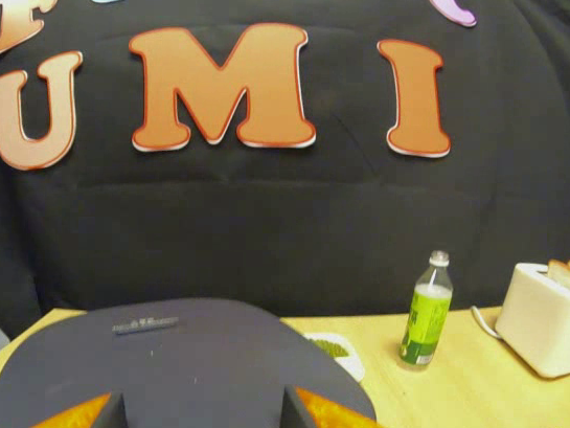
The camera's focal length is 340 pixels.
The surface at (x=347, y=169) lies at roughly 0.68 m from the camera.
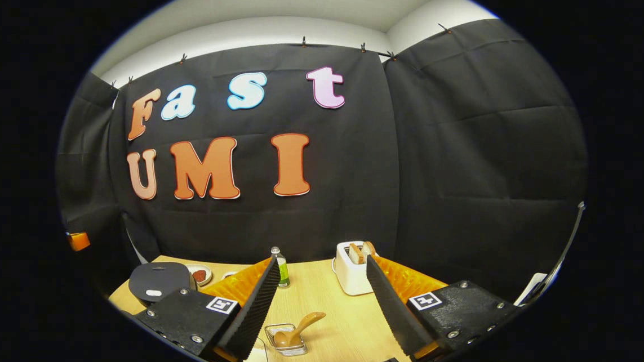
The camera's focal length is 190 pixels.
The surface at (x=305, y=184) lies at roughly 0.82 m from the camera.
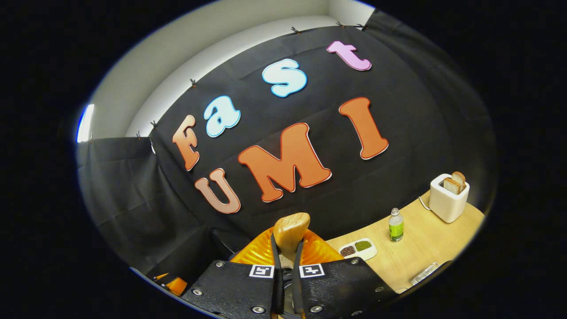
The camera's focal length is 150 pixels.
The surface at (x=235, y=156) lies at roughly 0.68 m from the camera.
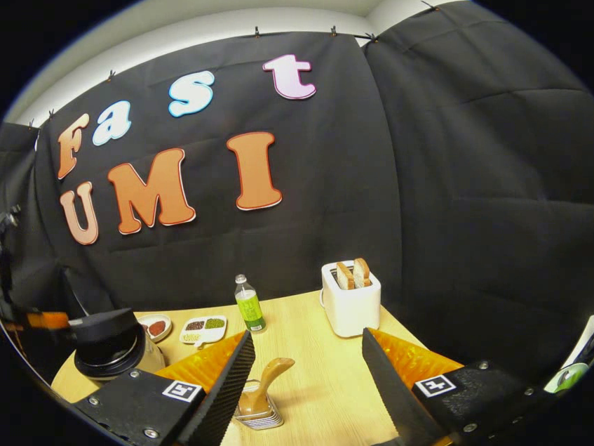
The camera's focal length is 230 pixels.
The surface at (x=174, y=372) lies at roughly 0.08 m from the camera.
